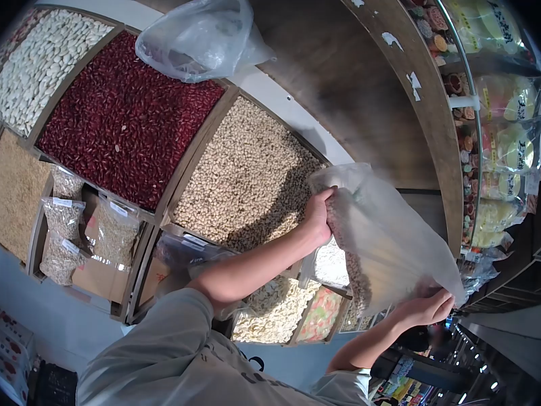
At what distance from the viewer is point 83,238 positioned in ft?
1.315

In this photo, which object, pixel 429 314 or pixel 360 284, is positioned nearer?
pixel 429 314

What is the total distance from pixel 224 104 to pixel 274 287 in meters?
0.577

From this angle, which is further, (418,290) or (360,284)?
(360,284)

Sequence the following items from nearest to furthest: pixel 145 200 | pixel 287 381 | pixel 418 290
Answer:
pixel 418 290
pixel 145 200
pixel 287 381

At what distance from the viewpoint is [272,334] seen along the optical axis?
2.203ft

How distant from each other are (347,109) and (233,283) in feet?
1.840

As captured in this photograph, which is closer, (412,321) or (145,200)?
(412,321)

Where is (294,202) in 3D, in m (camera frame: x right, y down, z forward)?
(0.061, -0.001, 0.522)

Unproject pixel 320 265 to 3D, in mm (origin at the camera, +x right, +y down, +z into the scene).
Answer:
(154, 190, 599)

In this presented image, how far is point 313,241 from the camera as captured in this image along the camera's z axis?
38.4 centimetres

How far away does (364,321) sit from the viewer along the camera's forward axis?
4.037ft

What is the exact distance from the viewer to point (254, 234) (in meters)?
0.452

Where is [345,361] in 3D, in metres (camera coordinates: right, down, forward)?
(0.170, 0.349, 0.338)

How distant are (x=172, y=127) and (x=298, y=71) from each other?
34.1 cm

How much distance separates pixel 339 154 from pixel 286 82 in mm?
293

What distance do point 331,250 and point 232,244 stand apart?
0.332m

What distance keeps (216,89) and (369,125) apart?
0.488 metres

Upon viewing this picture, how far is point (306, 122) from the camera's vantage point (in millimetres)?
583

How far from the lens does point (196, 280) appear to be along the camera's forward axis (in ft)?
1.091

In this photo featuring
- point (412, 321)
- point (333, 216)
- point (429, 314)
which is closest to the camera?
point (429, 314)

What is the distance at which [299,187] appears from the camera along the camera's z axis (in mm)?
526

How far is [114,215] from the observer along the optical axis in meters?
0.412
